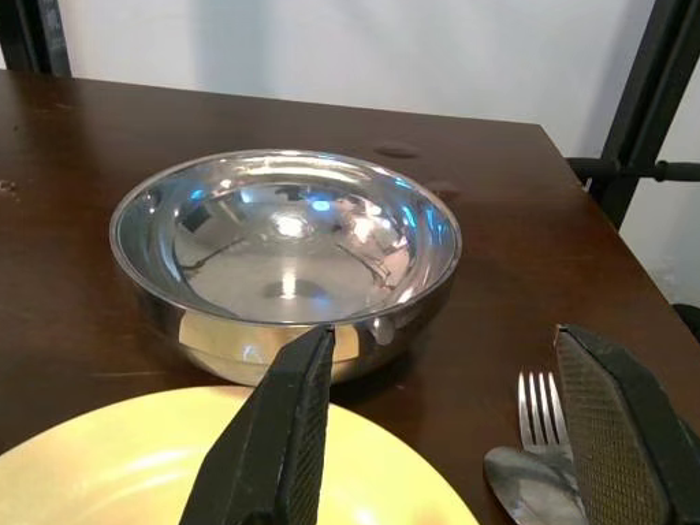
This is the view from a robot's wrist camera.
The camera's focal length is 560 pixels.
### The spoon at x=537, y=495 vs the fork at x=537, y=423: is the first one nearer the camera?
Yes.

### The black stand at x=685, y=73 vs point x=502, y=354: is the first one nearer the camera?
No.

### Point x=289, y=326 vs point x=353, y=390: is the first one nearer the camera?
Yes.

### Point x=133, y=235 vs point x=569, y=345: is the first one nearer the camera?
No.

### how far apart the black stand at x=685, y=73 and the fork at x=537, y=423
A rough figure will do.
669mm.

